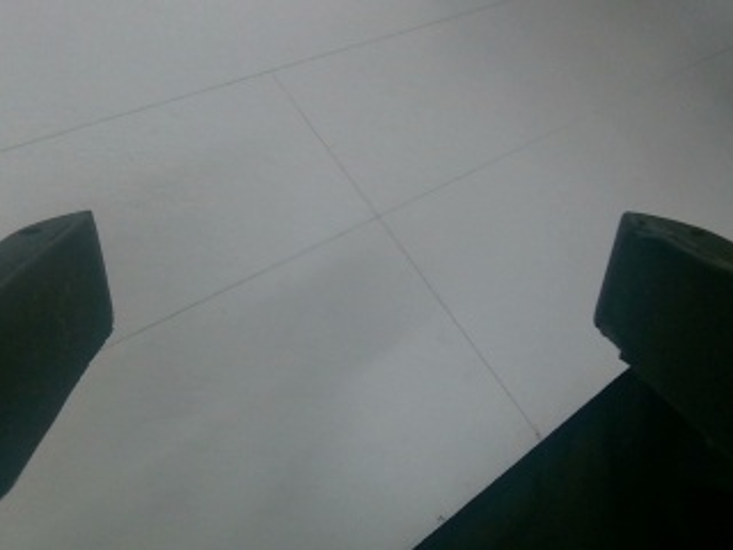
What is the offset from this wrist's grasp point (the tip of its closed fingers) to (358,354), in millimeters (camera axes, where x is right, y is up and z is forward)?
(2, -34, 78)

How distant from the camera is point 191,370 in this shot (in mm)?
166

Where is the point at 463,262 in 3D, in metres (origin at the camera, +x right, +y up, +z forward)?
(0.041, 0.005, 0.217)

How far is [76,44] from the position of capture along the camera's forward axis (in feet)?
0.701

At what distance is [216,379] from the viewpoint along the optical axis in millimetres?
167

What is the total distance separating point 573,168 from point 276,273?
0.543 ft

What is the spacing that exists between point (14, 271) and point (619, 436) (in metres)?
0.209

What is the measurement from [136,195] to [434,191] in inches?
5.06

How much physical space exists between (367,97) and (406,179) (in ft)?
0.167

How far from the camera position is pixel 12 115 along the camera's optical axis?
0.189 m

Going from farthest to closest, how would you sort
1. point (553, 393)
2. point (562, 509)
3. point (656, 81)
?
point (656, 81) → point (553, 393) → point (562, 509)

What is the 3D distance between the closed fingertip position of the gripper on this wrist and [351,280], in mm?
91

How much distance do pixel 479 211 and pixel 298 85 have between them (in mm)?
105

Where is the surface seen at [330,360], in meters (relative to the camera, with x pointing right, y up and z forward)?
(-0.013, -0.031, 0.181)

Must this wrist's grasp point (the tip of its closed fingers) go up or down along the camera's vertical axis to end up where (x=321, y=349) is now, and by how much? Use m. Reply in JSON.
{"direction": "down", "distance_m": 0.032}

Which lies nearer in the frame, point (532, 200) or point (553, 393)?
point (553, 393)

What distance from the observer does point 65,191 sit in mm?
181

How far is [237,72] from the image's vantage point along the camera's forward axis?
23.1 centimetres

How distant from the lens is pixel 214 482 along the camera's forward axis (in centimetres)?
15.2

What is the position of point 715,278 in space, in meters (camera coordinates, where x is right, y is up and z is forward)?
(0.044, 0.000, 0.067)

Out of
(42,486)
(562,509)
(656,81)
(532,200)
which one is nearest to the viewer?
(42,486)

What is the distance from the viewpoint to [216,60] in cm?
23.1

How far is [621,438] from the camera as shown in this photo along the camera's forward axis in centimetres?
20.0

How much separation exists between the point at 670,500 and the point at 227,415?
0.539 feet

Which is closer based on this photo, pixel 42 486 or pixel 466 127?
pixel 42 486

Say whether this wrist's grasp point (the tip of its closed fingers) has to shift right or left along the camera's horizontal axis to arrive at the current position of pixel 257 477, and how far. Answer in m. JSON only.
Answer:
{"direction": "left", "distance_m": 0.030}

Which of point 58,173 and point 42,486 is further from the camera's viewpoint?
point 58,173
